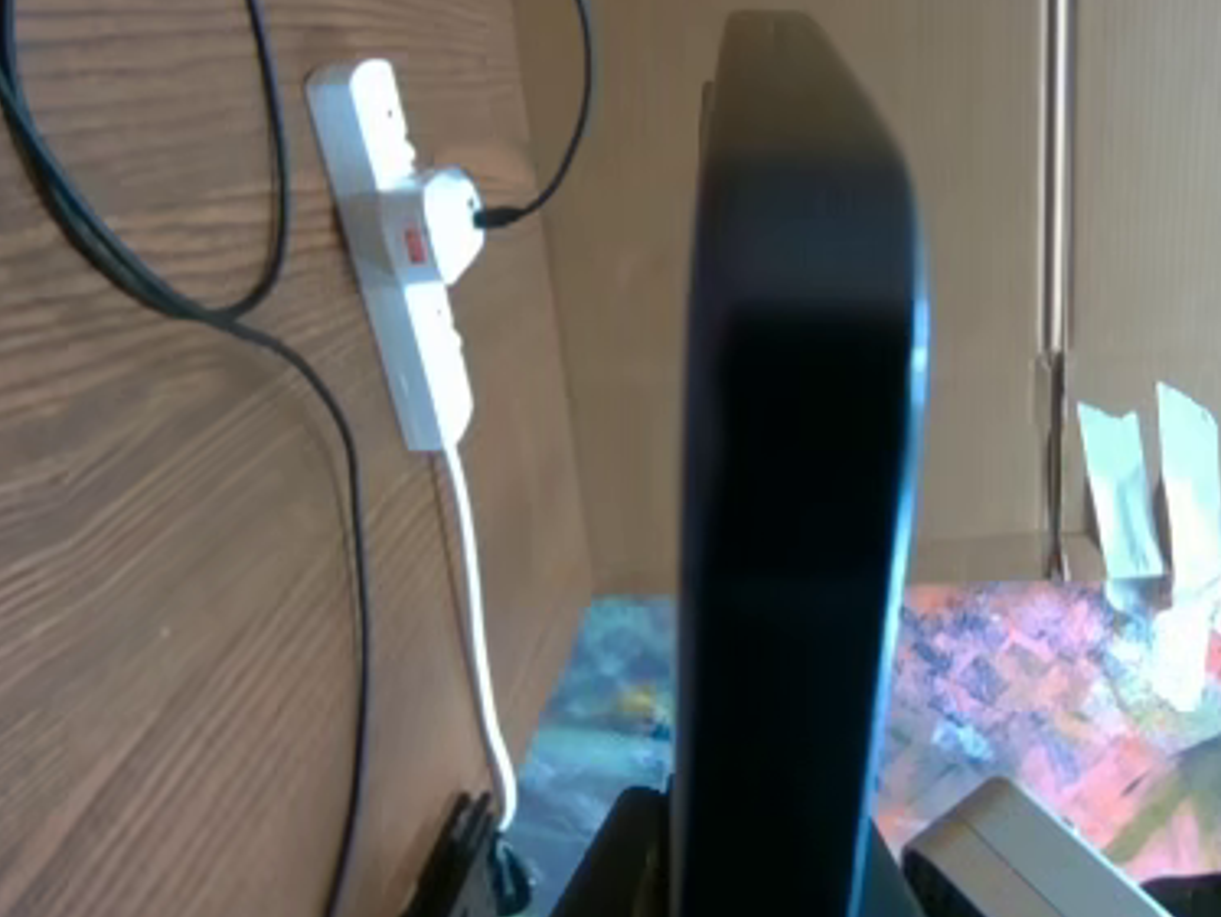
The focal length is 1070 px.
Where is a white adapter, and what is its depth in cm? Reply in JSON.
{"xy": [409, 207], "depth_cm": 51.5}
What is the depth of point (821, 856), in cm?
5.9
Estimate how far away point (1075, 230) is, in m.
0.890
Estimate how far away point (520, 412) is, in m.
0.817
